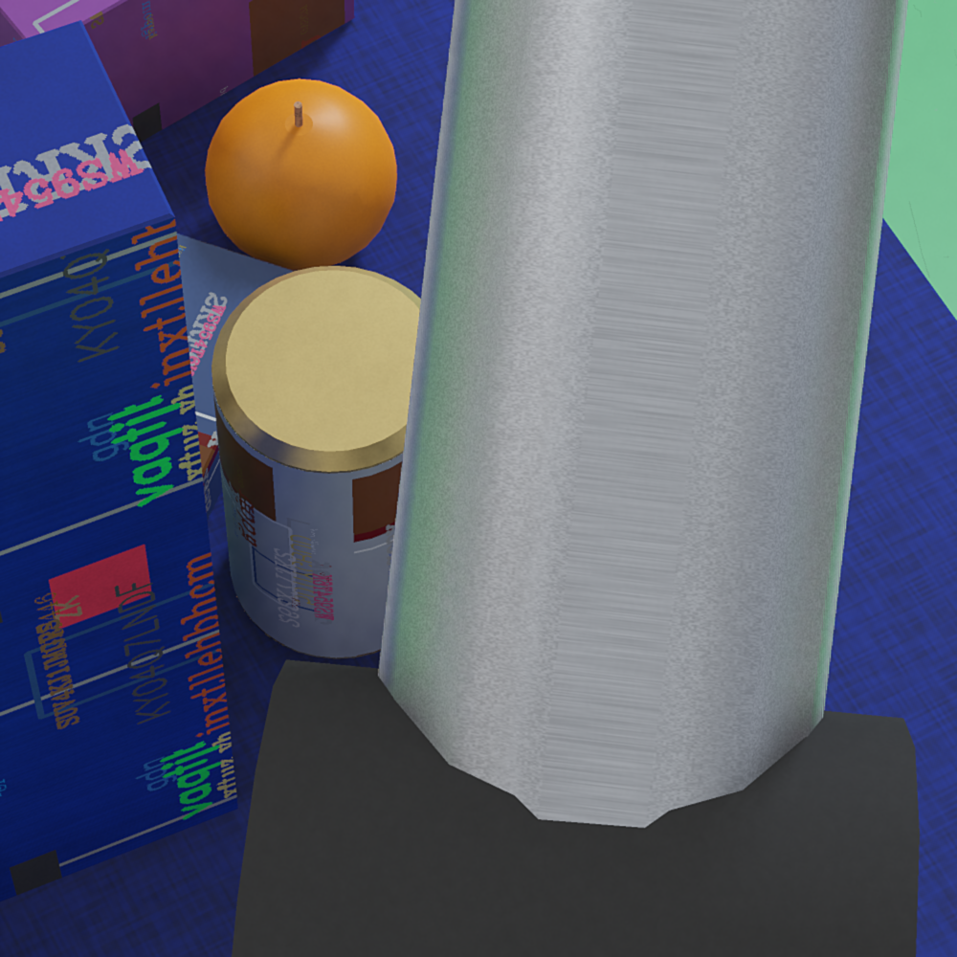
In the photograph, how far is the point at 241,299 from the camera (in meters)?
1.022

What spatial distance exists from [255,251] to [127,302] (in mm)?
319

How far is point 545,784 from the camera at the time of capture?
1.243ft

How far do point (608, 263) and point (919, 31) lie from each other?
1.689 meters

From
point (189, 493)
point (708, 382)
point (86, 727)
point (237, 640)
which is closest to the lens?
point (708, 382)

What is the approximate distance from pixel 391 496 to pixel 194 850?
0.130 meters

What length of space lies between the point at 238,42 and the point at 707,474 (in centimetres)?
72.1

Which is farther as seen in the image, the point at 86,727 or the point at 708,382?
the point at 86,727

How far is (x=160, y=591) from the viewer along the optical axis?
2.745 ft

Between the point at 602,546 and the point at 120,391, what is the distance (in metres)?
0.383

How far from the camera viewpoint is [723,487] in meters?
0.380

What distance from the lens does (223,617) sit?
100.1cm

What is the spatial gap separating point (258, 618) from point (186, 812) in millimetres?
66

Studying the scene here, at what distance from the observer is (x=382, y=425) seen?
2.933 ft

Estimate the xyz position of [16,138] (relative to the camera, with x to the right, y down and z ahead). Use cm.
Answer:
(-9.9, -7.3, 70.7)

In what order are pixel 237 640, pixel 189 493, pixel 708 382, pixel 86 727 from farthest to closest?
pixel 237 640 > pixel 86 727 > pixel 189 493 > pixel 708 382

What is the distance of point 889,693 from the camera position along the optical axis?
39.10 inches

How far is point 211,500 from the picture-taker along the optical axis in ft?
3.320

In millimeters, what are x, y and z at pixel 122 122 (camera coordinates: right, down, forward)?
(-76, -76, 710)

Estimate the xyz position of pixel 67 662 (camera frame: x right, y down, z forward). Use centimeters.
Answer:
(-10.5, 4.7, 84.8)

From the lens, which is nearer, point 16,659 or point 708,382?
point 708,382

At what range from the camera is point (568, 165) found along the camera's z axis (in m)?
0.379

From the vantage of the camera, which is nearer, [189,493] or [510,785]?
[510,785]
